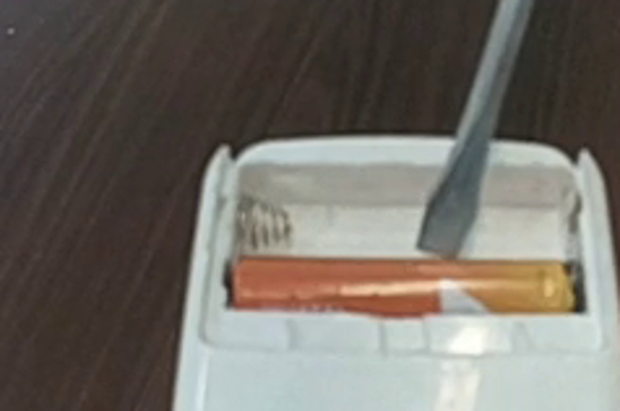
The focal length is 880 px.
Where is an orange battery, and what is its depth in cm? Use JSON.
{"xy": [386, 287], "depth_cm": 10.8}
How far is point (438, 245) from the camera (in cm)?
11.5
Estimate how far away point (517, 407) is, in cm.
9.5
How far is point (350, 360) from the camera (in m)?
0.10
